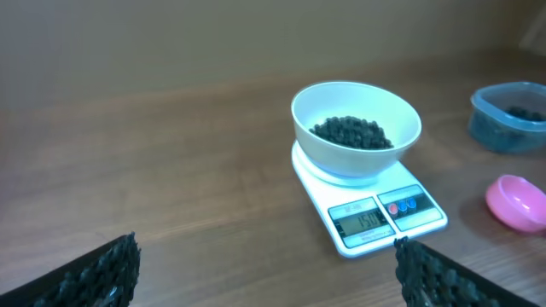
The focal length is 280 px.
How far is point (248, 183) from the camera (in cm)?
40.2
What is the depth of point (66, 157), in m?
0.433
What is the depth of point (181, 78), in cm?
60.2
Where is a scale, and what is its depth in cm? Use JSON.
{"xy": [380, 209], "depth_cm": 35.0}
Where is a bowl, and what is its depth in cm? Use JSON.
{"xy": [338, 98], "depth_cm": 43.6}
